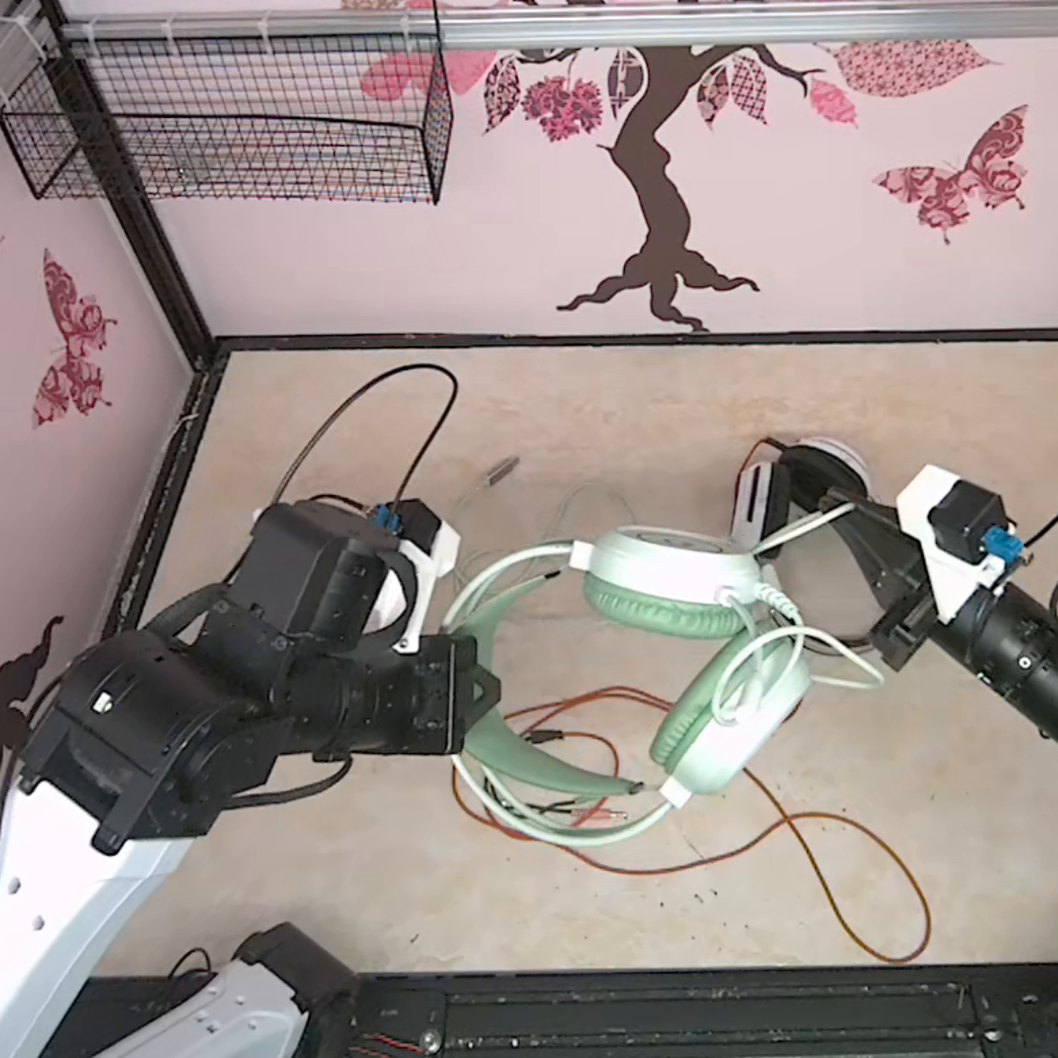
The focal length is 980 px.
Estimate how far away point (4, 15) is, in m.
0.859
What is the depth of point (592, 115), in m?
1.045
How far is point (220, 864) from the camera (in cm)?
84.2
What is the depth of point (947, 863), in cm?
84.7
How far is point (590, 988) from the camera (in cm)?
78.8
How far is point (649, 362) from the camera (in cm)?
121.2
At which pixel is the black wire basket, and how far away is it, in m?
(240, 95), 0.962 m
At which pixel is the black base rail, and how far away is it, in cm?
(418, 1036), 75.2 cm
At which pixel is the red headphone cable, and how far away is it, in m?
(790, 826), 0.862 m
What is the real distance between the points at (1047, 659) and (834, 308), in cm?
76.4
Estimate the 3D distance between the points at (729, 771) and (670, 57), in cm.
73.2
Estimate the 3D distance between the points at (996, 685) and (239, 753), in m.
0.402
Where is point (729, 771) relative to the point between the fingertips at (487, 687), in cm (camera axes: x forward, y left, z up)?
-13.0, -14.7, -1.1
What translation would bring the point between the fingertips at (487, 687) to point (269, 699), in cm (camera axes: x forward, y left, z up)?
-20.3, 7.1, 4.7
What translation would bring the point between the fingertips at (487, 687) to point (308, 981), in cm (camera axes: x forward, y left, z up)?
-0.3, 11.8, -19.4
